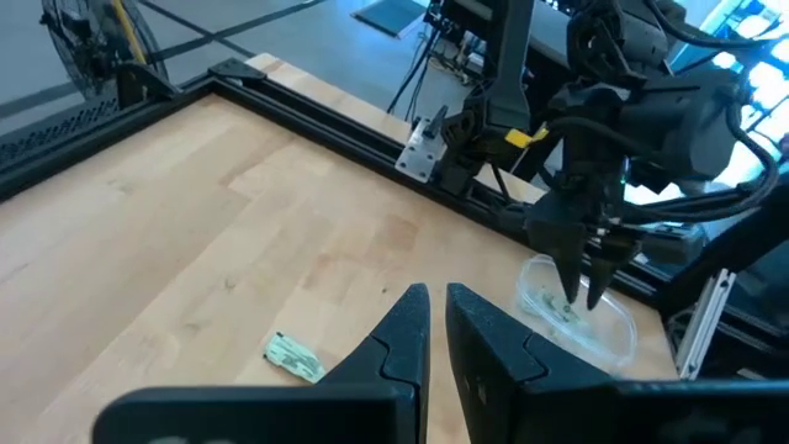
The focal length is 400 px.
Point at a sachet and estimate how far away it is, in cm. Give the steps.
Pixel: (294, 355)
Edge pixels: (288, 371), (302, 345)
Apparent span = √((302 - 288)² + (371 - 345)²) = 30 px
Actual span ≈ 2.4 cm
Distance = focal length × actual span / apparent span = 400 × 2.4 / 30 = 32.0 cm
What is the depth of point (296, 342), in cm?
34.6
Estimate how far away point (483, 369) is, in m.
0.074
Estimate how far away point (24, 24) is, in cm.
182.2
